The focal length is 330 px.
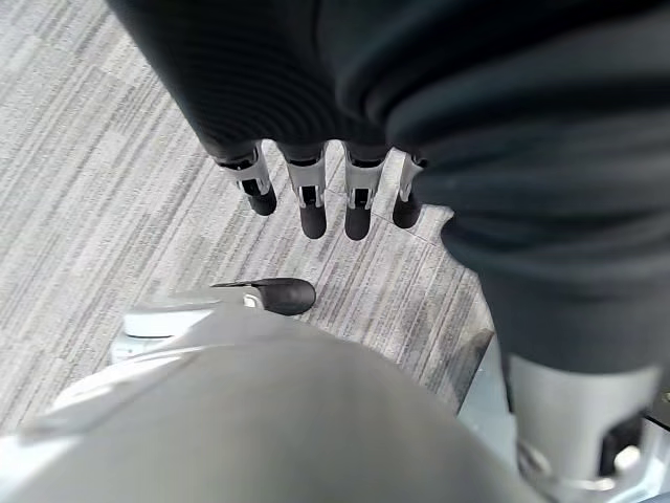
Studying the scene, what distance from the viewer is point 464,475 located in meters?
0.10

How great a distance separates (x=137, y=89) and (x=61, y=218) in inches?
9.34

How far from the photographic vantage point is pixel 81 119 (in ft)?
1.69

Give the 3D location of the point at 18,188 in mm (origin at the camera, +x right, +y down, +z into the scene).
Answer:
(-487, -125, 490)

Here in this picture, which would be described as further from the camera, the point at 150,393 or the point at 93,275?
the point at 93,275

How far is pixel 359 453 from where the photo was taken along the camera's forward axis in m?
0.10

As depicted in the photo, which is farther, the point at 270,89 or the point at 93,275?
the point at 93,275

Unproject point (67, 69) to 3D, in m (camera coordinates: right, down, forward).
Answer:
(-0.434, -0.318, 0.514)

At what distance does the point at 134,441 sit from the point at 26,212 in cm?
58.2

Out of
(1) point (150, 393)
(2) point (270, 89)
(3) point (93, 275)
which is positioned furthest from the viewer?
(3) point (93, 275)

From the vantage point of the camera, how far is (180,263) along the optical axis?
0.52 metres

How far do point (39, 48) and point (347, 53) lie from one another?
2.395 ft

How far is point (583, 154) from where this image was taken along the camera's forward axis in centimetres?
4.5

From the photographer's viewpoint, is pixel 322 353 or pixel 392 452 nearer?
pixel 392 452

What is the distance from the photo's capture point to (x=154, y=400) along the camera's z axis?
120mm

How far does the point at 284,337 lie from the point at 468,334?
452 mm

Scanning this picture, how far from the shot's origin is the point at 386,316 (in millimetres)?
561

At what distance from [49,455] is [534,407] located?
13.6 cm

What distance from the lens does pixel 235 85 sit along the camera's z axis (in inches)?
2.59

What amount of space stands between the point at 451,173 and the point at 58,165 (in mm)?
652

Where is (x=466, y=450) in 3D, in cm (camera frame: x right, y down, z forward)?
(4.7, 6.8, 12.4)

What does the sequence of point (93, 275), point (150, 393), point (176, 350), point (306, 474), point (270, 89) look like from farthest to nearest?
point (93, 275)
point (176, 350)
point (150, 393)
point (306, 474)
point (270, 89)

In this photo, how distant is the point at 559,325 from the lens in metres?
0.06
